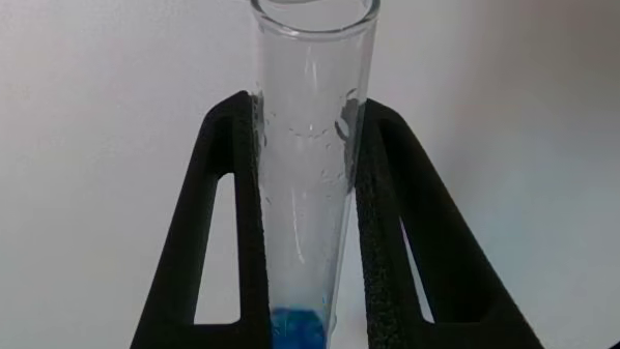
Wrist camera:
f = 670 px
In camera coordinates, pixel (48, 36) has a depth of 9.0 inches.
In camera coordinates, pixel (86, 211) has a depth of 10.3 inches.
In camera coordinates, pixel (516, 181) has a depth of 9.3 inches.
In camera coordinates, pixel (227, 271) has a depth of 10.5 inches.
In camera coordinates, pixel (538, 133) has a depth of 9.0 inches.
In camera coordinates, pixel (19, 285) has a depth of 11.1 inches.
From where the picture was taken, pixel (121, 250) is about 10.5 inches away.
